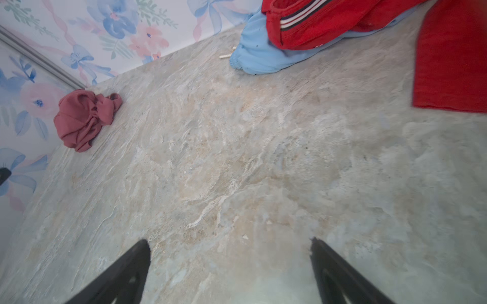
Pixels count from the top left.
How far across, left or right, is the light blue garment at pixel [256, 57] from the jaws (metres)? Roughly is fine. Answer in JSON. Use signs: + is right.
Answer: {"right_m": 0.06}
Measure how far the light blue garment sits above or below the gripper's centerline in the wrist view. Report lengths in metres. Roughly is fine. Answer in JSON. Use signs: + is up.
Answer: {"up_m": 0.09}
Along the line the hand is pointing, how far ahead of the fingertips does the light blue garment lie (metres)? Roughly is fine. Answer in JSON.
Answer: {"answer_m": 0.33}
